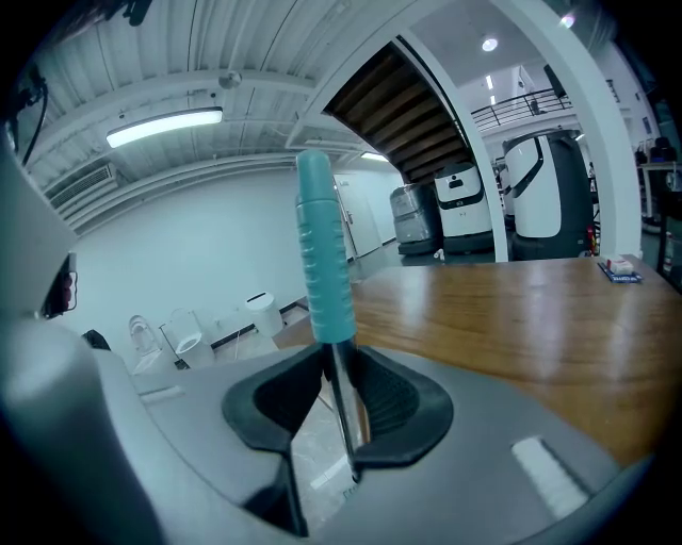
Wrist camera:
<question>Based on this photo, what's the distance between the spot at (x=442, y=191) and the spot at (x=261, y=125) in feet? A rough figure will do.</question>
<answer>About 8 ft.</answer>
<question>Based on this photo, what's the distance between the spot at (x=192, y=225) and the spot at (x=368, y=199) in feet? A rough figure will do.</question>
<answer>About 12 ft.</answer>
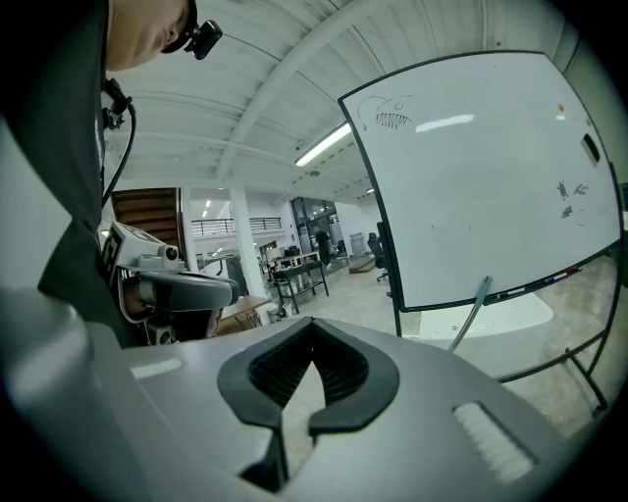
<question>Based on this photo, what's the distance between the spot at (x=299, y=124) and the spot at (x=341, y=167) in feet? A rough figure will do.</question>
<answer>About 6 ft.</answer>
<question>Based on this photo, what's the distance between the spot at (x=339, y=199) and the spot at (x=412, y=243) in feet? A rough figure will do.</question>
<answer>About 15 ft.</answer>
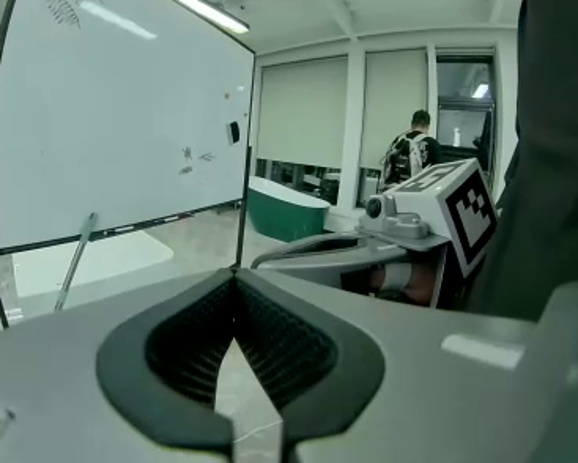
<question>Based on this photo, what's the distance between the spot at (x=240, y=150) and the spot at (x=104, y=32) in feet? A rough figure will do.</question>
<answer>About 3 ft.</answer>
<question>Based on this photo, what's the distance between the spot at (x=430, y=87) and the spot at (x=340, y=96) in feet? A rough figure will do.</question>
<answer>About 4 ft.</answer>
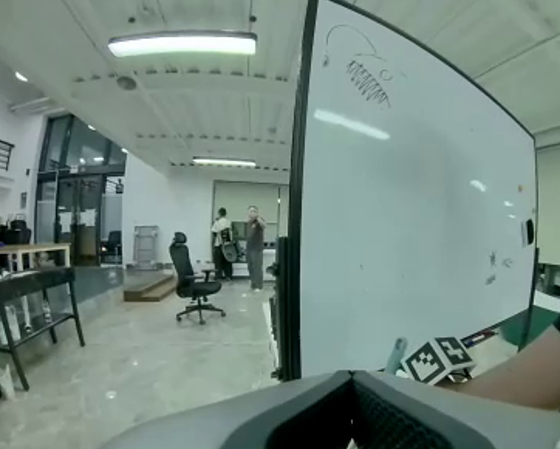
<question>Based on this photo, what's the distance between the spot at (x=336, y=121) and the spot at (x=277, y=106) in feet? A rough figure will do.</question>
<answer>About 10 ft.</answer>
<question>Based on this photo, what's the distance between the spot at (x=157, y=250) and the spot at (x=373, y=327) in feet? A rough figure will do.</question>
<answer>About 18 ft.</answer>
